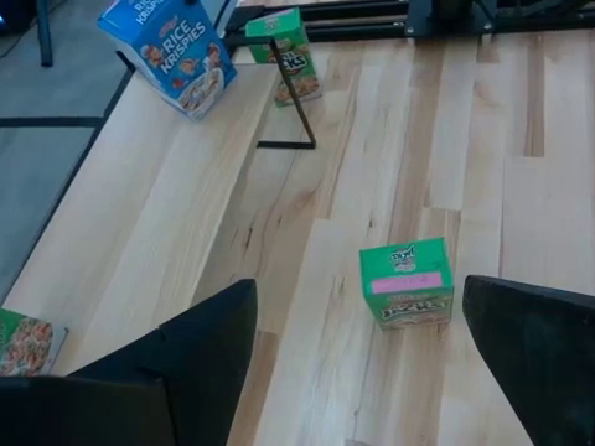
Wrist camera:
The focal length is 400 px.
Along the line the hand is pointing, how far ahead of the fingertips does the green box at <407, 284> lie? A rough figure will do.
About 19 cm

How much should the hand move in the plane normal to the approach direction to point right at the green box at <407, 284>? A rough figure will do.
Right by 6 cm; down by 10 cm

